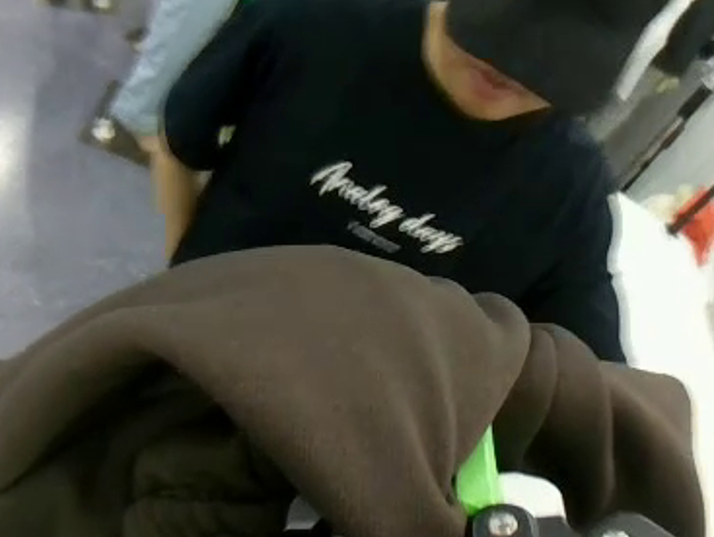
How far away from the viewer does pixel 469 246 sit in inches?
26.27

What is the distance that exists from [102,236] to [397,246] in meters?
1.665

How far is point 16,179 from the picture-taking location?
6.819ft

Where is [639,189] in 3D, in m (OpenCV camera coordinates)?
(1.215, -0.344, 2.884)

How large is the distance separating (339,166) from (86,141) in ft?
6.374

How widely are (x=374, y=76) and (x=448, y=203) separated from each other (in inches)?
5.28

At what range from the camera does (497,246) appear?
668mm

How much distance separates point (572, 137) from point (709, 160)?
233.5cm

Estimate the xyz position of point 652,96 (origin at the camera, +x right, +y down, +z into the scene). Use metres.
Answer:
(1.260, -0.750, 2.802)

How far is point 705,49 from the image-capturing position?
2.575 m

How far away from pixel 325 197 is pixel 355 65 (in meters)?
0.126

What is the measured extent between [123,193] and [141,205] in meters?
0.072

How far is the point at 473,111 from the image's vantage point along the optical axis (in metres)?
0.595

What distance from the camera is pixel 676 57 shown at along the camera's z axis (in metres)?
2.627

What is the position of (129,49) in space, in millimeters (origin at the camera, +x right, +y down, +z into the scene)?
(-948, -878, 2705)

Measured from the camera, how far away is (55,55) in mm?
2494

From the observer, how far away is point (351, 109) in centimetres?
62.0

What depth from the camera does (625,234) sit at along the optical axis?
1.732 metres
